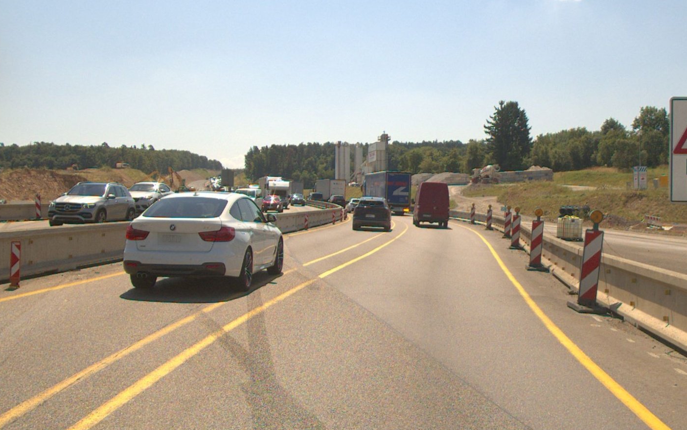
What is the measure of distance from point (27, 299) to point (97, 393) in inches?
219

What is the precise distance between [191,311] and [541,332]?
14.6ft

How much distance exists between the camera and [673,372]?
7390 mm

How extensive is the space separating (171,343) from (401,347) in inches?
91.5

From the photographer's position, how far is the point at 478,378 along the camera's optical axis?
6743 millimetres

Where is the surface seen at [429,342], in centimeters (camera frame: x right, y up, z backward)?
(93, -130, -850)

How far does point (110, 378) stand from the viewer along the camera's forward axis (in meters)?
6.61

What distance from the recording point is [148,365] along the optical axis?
7.06m

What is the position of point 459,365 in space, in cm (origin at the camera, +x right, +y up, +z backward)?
(108, -132, -732)

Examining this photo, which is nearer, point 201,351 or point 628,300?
point 201,351

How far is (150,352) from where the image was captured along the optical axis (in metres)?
7.61

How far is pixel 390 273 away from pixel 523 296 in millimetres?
3848

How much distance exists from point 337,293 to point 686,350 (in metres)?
5.49

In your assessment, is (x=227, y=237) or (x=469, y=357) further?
(x=227, y=237)

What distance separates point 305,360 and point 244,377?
1017 mm

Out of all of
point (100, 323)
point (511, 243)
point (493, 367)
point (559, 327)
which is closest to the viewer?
point (493, 367)

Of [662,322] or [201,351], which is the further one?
[662,322]

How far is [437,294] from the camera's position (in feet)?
42.6

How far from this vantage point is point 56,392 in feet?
20.0

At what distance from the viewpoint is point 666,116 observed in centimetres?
1541

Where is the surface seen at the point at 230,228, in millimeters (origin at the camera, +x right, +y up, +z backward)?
(-1642, -184, -11600)

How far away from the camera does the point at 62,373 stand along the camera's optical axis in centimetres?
665

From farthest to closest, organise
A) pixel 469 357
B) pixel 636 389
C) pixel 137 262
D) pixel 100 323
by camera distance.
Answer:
pixel 137 262
pixel 100 323
pixel 469 357
pixel 636 389
